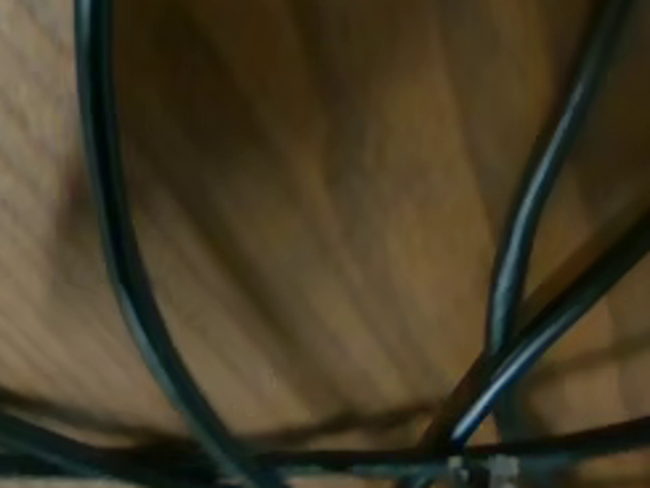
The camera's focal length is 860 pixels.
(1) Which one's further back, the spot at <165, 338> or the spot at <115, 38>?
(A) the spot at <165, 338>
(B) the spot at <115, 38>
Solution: A
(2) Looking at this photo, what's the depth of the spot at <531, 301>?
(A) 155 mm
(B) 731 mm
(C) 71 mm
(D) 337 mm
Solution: A
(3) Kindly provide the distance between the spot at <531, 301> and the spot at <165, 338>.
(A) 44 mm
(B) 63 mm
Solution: B
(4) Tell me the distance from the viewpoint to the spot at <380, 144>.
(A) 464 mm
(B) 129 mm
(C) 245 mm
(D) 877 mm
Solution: B
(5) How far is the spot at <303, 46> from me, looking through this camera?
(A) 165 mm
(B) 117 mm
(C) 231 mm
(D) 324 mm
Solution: B
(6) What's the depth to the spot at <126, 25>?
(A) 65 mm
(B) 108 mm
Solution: B
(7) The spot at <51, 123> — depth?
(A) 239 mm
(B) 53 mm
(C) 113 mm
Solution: C
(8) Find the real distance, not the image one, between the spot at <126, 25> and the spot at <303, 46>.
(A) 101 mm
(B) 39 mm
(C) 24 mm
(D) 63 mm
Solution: C
